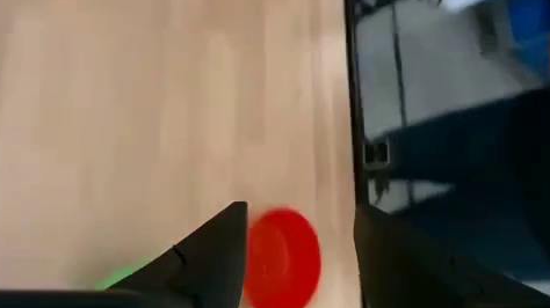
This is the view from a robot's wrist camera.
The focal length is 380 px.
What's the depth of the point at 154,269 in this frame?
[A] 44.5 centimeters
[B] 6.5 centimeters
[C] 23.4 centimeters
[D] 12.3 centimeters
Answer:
[B] 6.5 centimeters
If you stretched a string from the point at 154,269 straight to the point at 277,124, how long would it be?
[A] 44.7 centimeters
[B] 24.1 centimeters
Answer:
[A] 44.7 centimeters
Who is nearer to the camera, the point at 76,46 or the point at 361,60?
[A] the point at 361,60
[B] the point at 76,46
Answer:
[B] the point at 76,46
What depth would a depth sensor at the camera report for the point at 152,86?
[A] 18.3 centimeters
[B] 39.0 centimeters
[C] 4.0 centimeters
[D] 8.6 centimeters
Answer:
[B] 39.0 centimeters
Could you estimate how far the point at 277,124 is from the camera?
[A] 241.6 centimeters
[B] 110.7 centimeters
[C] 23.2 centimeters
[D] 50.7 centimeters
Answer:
[D] 50.7 centimeters
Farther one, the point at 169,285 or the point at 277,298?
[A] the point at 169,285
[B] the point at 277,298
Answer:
[B] the point at 277,298
